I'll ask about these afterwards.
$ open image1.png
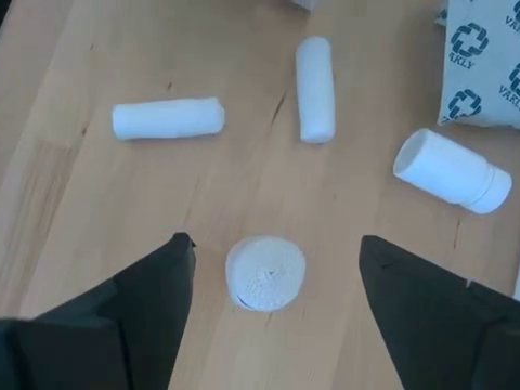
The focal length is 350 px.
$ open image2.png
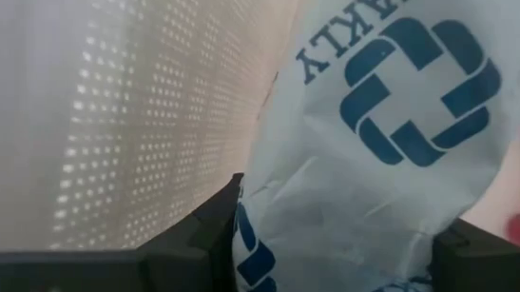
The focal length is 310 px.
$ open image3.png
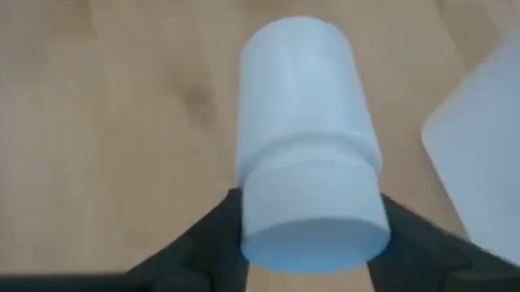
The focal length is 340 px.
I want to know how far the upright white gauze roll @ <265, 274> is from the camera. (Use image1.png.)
215 mm
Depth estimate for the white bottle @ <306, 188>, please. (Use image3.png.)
73 mm
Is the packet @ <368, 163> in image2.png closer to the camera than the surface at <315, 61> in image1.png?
yes
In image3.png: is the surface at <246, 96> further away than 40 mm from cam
yes
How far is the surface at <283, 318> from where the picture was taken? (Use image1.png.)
263 mm
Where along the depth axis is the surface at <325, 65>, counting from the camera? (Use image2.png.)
60 mm
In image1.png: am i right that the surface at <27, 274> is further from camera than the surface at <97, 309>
yes
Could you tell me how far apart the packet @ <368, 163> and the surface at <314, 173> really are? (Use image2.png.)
11 mm
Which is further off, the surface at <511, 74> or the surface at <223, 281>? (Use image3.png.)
the surface at <511, 74>
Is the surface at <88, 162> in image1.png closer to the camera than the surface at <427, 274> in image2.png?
no
